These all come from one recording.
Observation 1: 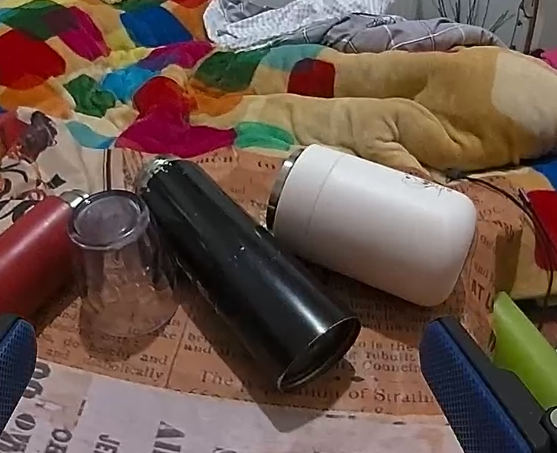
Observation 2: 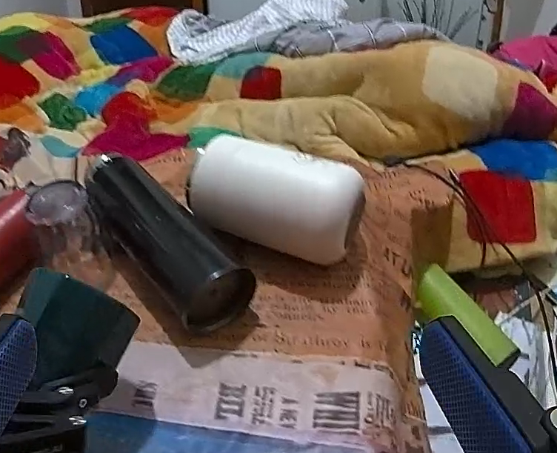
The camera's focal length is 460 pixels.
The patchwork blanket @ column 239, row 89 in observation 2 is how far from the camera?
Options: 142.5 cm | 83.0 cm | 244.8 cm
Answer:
83.0 cm
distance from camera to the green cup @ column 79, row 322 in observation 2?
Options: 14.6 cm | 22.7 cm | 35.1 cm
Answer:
22.7 cm
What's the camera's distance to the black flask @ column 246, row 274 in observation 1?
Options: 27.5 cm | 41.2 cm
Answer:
27.5 cm
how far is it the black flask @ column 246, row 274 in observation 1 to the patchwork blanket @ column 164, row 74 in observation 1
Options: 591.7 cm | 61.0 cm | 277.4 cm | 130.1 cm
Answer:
61.0 cm
